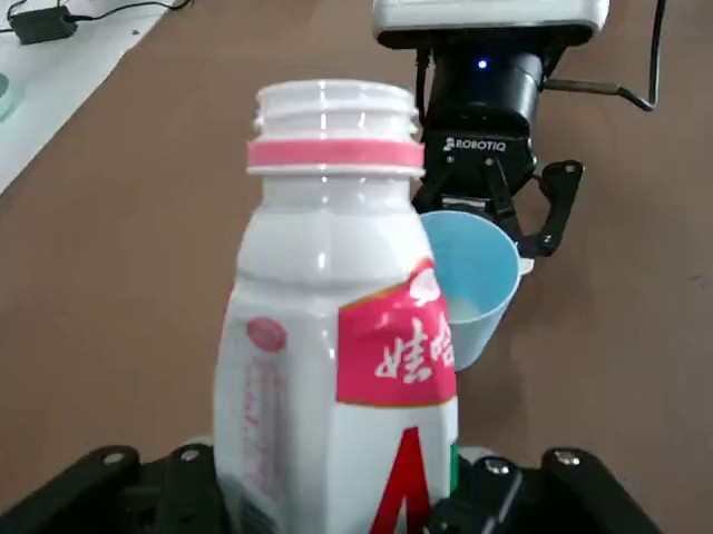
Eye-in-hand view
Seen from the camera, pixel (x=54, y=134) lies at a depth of 0.521 m.
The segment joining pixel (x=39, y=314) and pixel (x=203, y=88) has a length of 0.344 m.
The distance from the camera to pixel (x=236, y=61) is 0.587 m.
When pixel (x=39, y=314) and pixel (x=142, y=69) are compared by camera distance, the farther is pixel (x=142, y=69).
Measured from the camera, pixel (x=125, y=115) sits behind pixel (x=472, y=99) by 0.252 m.
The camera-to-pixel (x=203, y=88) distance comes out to 0.550 m.
